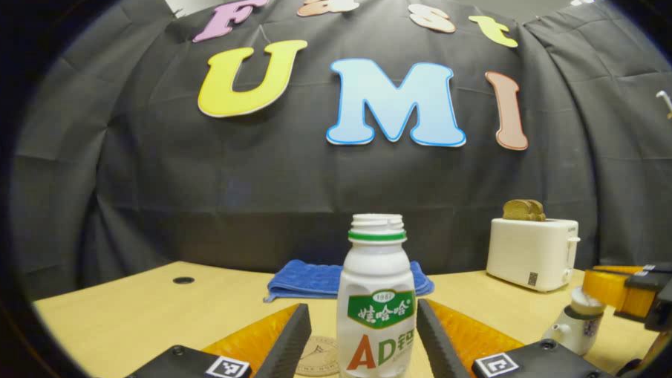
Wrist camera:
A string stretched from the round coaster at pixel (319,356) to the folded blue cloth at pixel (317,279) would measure 0.25 m.
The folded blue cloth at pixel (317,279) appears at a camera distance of 0.49 m.
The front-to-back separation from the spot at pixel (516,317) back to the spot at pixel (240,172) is 0.33 m.
